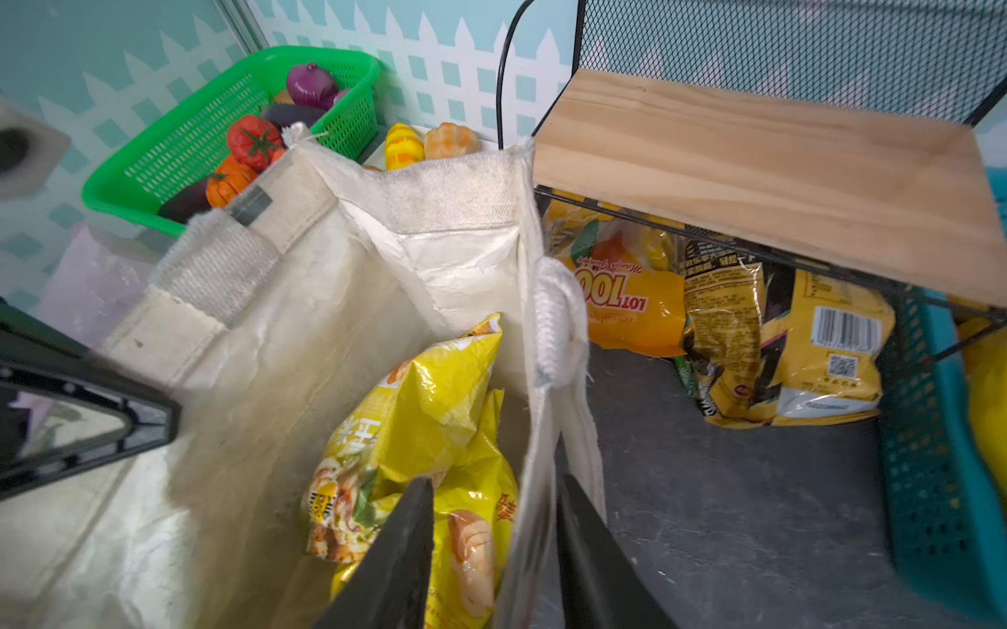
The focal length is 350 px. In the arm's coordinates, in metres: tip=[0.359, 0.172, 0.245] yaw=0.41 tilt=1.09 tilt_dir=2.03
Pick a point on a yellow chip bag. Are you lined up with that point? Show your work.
Yellow chip bag: at (617, 254)
Where the gripper would land if lowered straight down: (504, 525)
Error right in the image ≈ 0.100 m
Error up in the image ≈ 0.198 m
Image right, in the arm's axes = (cos(yaw), sin(yaw)) = (cos(0.41), sin(0.41)) = (0.917, 0.399)
Image up, in the arm's axes = (-sin(yaw), cos(yaw)) = (-0.399, 0.917)
Move = error right · image right + error up · image up = 0.100 · (0.917, 0.399) + 0.198 · (-0.399, 0.917) = (0.013, 0.221) m
Target = tip + move = (0.359, 0.172) + (0.013, 0.221) = (0.372, 0.393) m
Distance to move = √(0.013² + 0.221²) = 0.221 m
Lined up (within 0.02 m)? 0.221 ≥ 0.02, so no
